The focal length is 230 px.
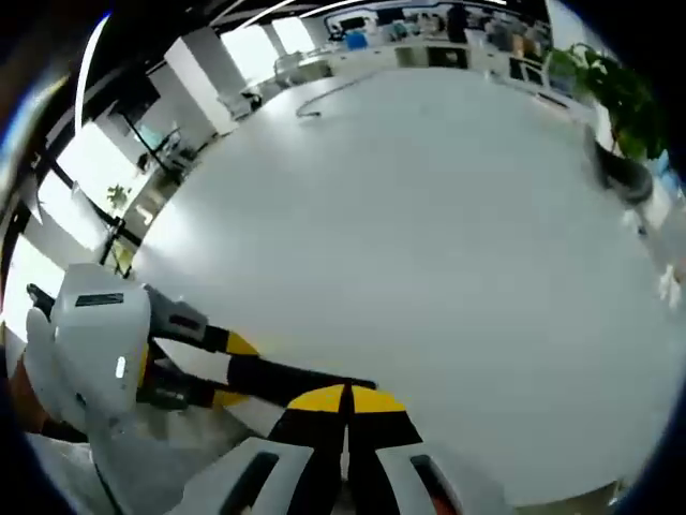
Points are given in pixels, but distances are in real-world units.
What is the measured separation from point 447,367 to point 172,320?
0.212 metres

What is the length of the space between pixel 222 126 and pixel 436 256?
481.8 centimetres

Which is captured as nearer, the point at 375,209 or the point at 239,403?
the point at 239,403

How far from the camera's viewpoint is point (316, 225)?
0.269 metres

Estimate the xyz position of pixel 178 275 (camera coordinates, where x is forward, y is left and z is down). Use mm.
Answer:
(327, 298, -4)

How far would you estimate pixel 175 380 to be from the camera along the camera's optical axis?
4.89 inches

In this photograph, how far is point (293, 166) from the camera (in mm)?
362

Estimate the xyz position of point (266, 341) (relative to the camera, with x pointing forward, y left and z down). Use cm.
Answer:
(21.5, 8.0, 6.5)

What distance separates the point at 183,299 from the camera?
0.953 ft

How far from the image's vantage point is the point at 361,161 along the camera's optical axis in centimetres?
31.0

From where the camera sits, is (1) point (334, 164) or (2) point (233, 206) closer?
(1) point (334, 164)

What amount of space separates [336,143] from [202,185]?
0.397m

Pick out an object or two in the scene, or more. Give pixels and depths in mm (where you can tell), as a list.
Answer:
- remote (289, 378): 175 mm
- plant (622, 102)
- cable (324, 94)

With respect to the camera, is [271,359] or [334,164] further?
[334,164]

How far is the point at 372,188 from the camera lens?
274 millimetres

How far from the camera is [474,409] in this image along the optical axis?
134 mm

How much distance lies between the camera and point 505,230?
193 millimetres

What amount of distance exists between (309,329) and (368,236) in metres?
0.114
